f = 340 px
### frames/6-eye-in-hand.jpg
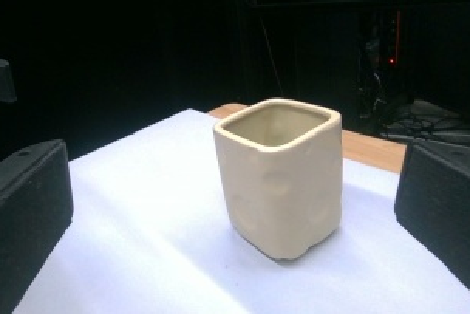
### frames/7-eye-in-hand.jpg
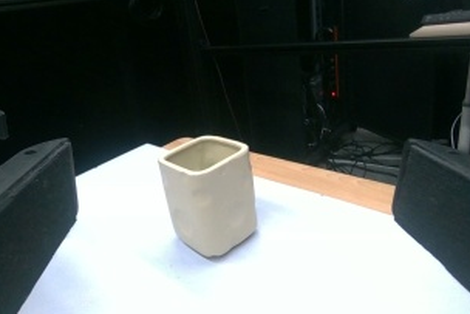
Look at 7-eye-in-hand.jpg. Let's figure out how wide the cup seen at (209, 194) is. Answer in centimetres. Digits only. 10.0
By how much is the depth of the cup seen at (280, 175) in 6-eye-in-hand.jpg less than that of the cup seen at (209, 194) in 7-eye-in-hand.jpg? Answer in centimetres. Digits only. 9.8
